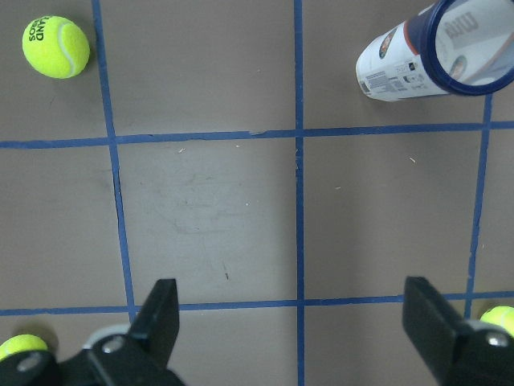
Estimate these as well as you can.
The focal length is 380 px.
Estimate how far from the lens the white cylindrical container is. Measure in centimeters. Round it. 34 cm, roughly.
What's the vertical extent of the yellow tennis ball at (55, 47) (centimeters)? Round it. It's 6 cm tall.
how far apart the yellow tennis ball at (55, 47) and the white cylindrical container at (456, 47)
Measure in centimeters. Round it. About 40 cm apart.
